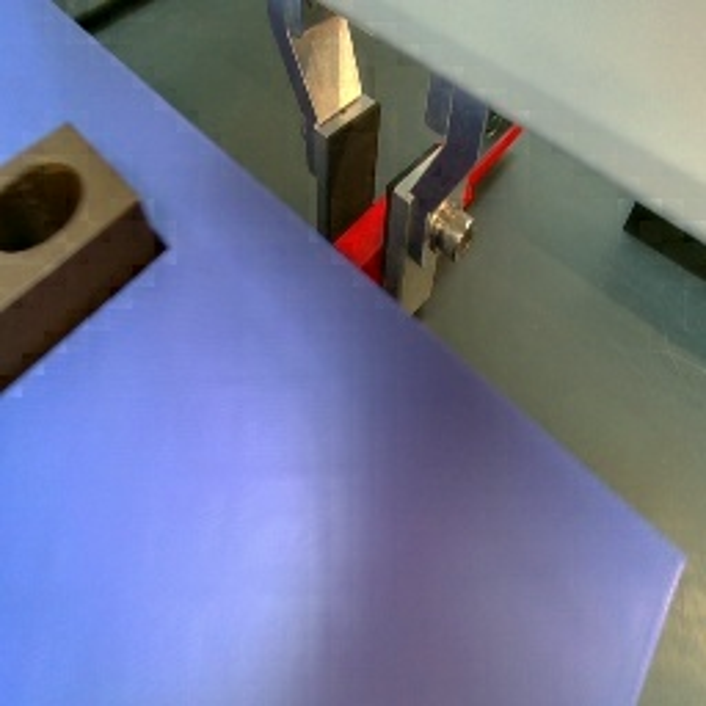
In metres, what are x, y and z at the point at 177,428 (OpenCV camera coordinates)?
(-0.028, 0.009, 0.073)

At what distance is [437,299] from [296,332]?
0.276 ft

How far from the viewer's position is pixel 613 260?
0.159m

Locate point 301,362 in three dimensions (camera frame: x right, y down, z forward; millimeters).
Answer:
(-8, 1, 79)

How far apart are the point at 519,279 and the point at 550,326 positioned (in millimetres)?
18

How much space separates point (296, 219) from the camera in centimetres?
9.5

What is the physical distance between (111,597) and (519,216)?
0.540ft

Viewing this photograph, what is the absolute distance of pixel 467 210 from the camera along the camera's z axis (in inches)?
6.81

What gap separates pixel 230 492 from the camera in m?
0.068

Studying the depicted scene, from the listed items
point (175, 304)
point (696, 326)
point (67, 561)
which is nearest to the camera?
point (67, 561)

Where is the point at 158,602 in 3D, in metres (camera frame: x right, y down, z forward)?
(-0.027, 0.027, 0.062)

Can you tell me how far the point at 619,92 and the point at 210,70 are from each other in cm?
21.6

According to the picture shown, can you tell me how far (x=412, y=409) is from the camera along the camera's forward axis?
74 millimetres

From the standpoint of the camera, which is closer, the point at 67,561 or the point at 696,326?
the point at 67,561

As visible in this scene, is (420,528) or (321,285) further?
(321,285)

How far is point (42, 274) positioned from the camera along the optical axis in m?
0.076

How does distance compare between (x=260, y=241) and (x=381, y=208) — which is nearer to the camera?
(x=260, y=241)

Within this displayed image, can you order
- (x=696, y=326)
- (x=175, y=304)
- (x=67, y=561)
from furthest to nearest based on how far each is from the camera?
(x=696, y=326), (x=175, y=304), (x=67, y=561)

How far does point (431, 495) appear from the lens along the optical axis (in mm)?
67

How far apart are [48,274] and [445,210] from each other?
89 mm

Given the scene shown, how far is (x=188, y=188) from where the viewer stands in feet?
0.328

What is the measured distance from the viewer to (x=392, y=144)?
19.2 cm

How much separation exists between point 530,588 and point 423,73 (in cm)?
20.5
